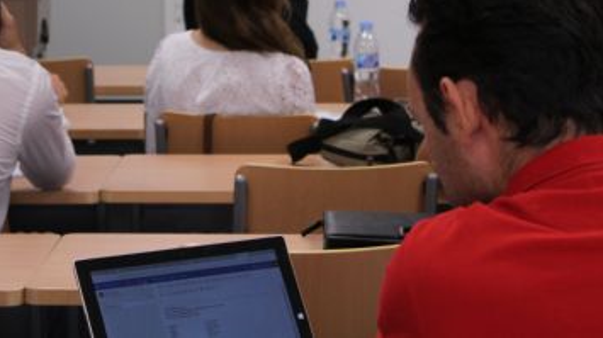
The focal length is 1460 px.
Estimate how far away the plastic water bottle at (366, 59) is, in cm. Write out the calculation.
Opposite edges: (365, 20), (367, 97)
Real size ≈ 28.3 cm
Size in pixels = √((367 − 365)² + (97 − 20)²) = 77 px
Depth = focal length × real size / size in pixels = 1460 × 28.3 / 77 = 536.6 cm
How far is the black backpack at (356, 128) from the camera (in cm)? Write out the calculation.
Opposite edges: (287, 146), (421, 140)
Real size ≈ 32.9 cm
Size in pixels = √((421 − 287)² + (146 − 140)²) = 134 px
Depth = focal length × real size / size in pixels = 1460 × 32.9 / 134 = 358.5 cm
